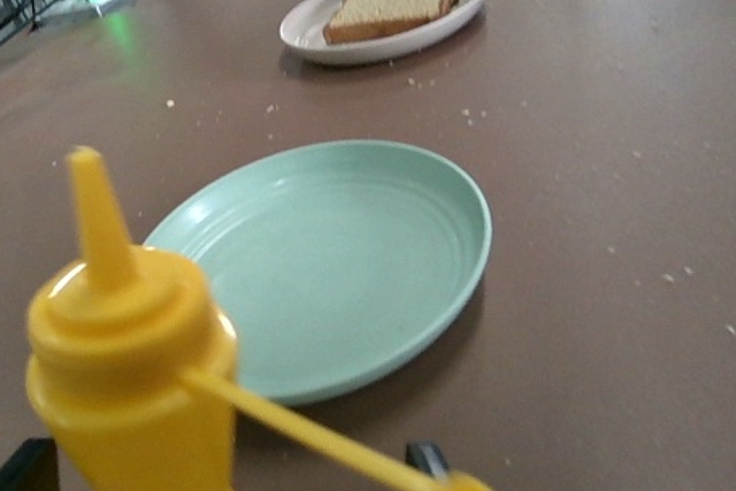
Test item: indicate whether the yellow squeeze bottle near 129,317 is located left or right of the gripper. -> left
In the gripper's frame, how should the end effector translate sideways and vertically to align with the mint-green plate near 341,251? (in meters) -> 0.048 meters right; 0.026 meters up
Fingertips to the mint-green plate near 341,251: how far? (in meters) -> 0.197 meters
